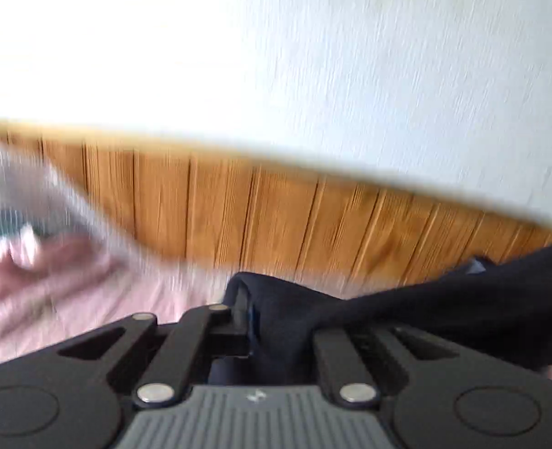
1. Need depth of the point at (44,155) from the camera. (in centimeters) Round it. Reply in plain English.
Relative to the camera, the point at (44,155) sits at a depth of 51 centimeters.
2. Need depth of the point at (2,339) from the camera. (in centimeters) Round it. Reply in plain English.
Relative to the camera, the point at (2,339) sits at a depth of 38 centimeters.
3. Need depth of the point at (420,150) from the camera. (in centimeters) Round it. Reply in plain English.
Relative to the camera, the point at (420,150) sits at a depth of 46 centimeters.
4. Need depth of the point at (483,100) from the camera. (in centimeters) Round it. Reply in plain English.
Relative to the camera, the point at (483,100) sits at a depth of 40 centimeters.
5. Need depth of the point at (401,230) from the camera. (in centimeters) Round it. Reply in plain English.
Relative to the camera, the point at (401,230) sits at a depth of 53 centimeters.
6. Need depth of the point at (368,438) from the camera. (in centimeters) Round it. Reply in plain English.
Relative to the camera, the point at (368,438) sits at a depth of 5 centimeters.
